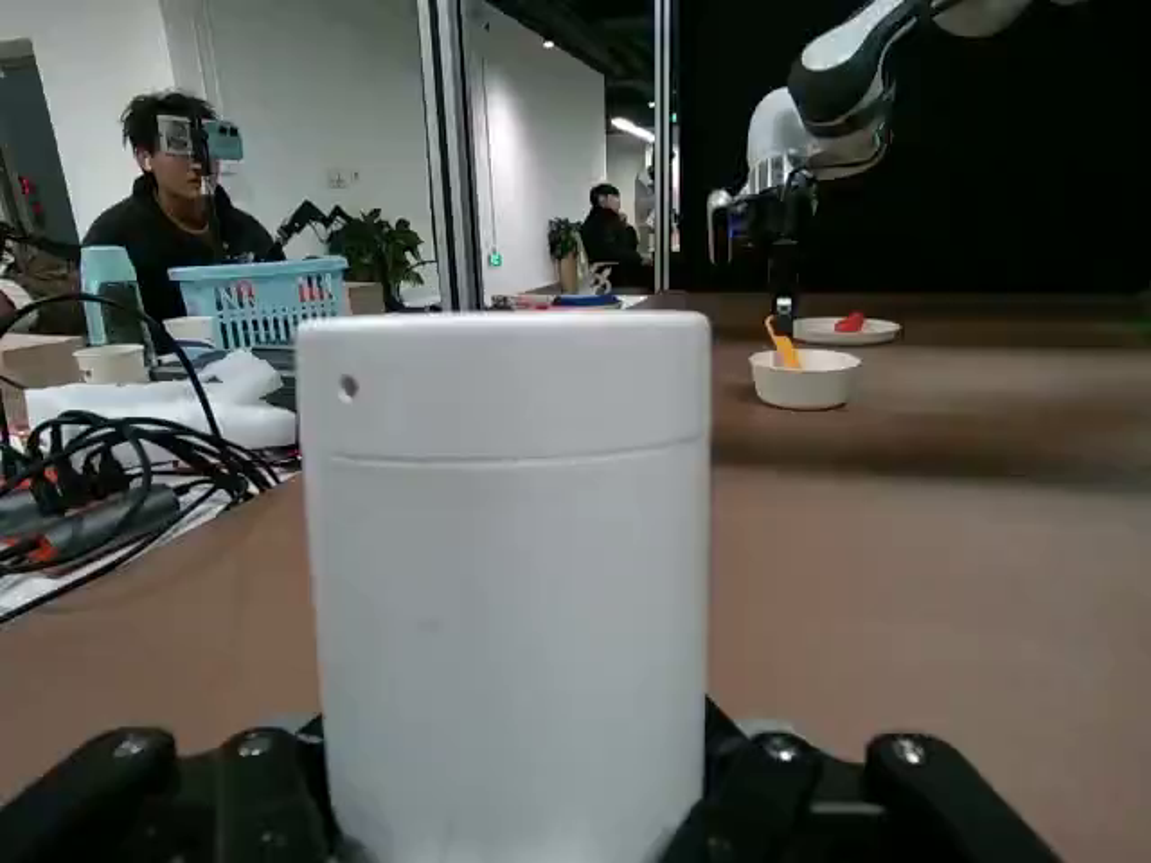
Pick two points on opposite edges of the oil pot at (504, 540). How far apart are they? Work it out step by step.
True span ~ 5.6 cm
Opposite edges: (312, 587), (707, 587)
Span in pixels = 707 - 312 = 395 px
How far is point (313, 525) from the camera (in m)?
0.09
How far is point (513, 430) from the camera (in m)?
0.08
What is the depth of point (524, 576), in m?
0.08
